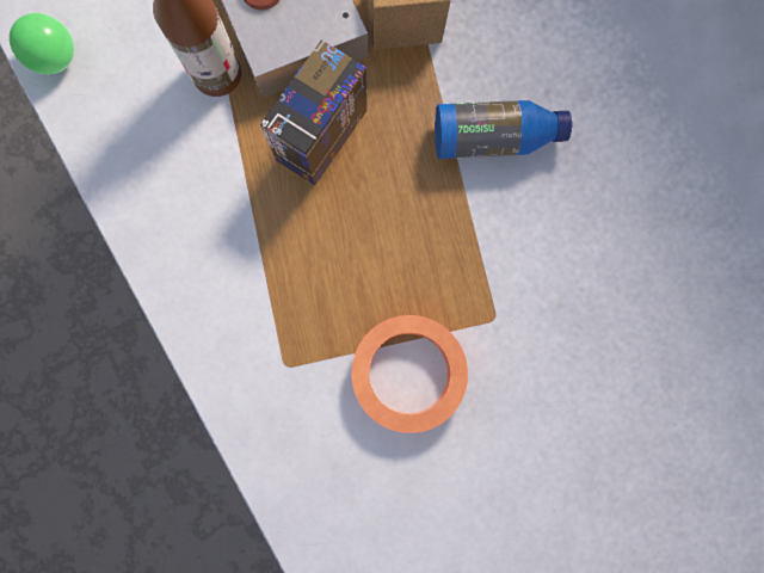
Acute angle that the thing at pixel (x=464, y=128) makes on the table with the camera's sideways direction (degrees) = 3
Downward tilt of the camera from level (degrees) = 82
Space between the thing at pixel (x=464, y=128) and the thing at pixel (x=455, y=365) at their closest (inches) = 6.2
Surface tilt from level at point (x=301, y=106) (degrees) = 0
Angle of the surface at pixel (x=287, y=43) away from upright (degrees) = 90
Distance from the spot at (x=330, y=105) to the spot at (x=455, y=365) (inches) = 10.3
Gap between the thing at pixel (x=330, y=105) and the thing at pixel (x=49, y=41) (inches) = 8.9
